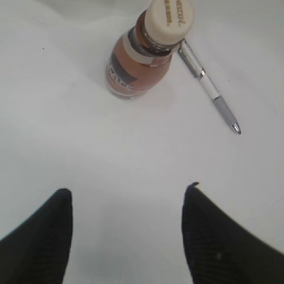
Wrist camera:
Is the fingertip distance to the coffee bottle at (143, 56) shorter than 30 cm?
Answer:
Yes.
